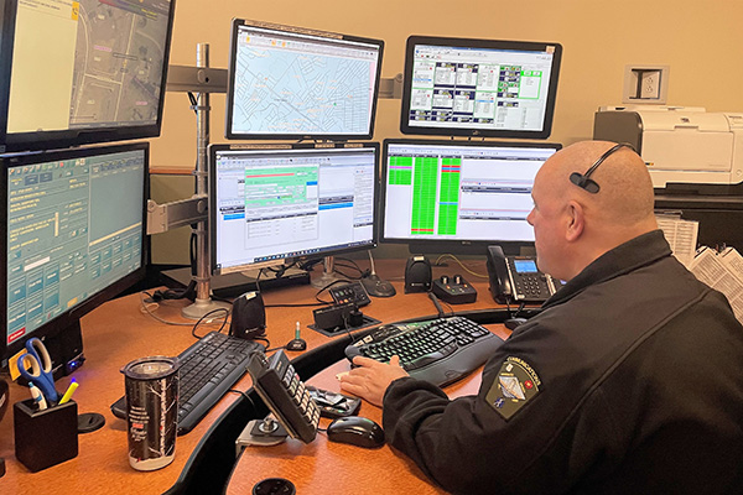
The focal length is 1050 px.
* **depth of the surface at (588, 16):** 11.5ft
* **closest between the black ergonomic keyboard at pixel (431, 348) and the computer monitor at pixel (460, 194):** The black ergonomic keyboard
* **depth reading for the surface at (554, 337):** 6.2ft
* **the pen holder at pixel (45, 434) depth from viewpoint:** 6.4ft
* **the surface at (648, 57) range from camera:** 11.6ft
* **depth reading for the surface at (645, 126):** 10.1ft
